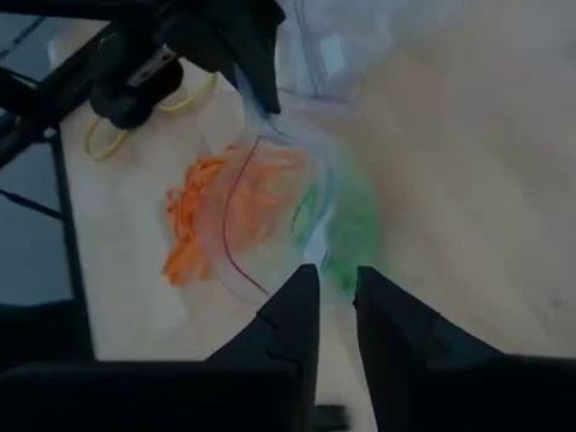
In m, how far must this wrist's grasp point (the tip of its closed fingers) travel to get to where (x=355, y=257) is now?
0.216

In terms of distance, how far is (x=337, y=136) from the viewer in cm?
36.2

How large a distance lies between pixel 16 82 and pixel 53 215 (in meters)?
0.179

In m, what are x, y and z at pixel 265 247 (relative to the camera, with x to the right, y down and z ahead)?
(-0.020, 0.029, 0.358)

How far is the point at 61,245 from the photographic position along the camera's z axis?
47.7 cm

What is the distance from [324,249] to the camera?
334mm

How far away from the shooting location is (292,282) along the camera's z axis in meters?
0.090

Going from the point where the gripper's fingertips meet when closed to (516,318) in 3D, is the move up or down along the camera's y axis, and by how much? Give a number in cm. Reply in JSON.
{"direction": "down", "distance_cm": 5.0}

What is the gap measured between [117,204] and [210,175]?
14.6 cm

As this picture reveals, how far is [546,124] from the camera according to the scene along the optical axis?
0.289 m

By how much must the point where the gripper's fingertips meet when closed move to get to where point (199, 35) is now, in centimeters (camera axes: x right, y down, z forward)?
(-6.7, -13.1, 13.3)

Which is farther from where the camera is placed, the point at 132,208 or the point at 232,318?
the point at 132,208

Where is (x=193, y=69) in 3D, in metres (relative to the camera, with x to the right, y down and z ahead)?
(-0.114, -0.177, 0.473)

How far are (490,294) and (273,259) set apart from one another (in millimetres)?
176

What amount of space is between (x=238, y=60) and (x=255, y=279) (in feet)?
0.616

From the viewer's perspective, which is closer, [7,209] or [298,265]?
[298,265]

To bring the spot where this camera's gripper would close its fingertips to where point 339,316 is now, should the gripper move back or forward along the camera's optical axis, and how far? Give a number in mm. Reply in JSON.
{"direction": "forward", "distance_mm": 202}

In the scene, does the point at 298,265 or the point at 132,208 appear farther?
the point at 132,208

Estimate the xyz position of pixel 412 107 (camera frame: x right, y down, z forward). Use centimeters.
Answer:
(10.9, -9.5, 33.9)

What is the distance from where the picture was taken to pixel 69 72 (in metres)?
0.555

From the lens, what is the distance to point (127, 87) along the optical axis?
460 mm

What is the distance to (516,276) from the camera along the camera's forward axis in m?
0.268

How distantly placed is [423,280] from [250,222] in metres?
0.162

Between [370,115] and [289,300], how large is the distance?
0.996ft

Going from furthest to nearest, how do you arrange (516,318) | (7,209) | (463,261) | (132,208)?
1. (7,209)
2. (132,208)
3. (463,261)
4. (516,318)

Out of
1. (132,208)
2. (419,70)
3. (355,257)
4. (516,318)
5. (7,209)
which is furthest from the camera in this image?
(7,209)

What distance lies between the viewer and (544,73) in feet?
0.989
